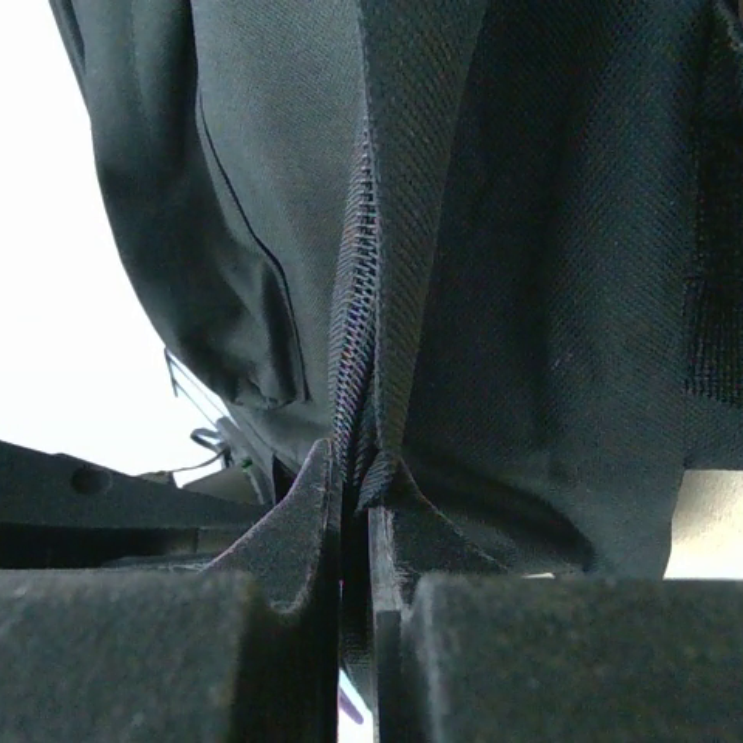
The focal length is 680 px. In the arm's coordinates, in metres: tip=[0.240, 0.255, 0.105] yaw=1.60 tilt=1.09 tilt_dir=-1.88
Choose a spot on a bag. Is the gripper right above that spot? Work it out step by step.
Bag: at (531, 243)
Spot straight below the gripper: (436, 423)
Offset right in the picture ≈ 0.004 m
Offset up in the picture ≈ 0.043 m
Picture right, in the arm's axes = (cos(yaw), sin(yaw)) = (cos(1.60), sin(1.60)) = (-0.029, 1.000)
Picture up, in the arm's axes = (-sin(yaw), cos(yaw)) = (-1.000, -0.029)
Move = offset right · picture right + offset up · picture up = 0.004 · (-0.029, 1.000) + 0.043 · (-1.000, -0.029) = (-0.043, 0.003) m
Target = tip + move = (0.240, 0.255) + (-0.043, 0.003) = (0.197, 0.258) m
Length of the move = √((-0.043)² + 0.003²) = 0.043 m
Lined up (within 0.02 m)? 0.043 ≥ 0.02, so no
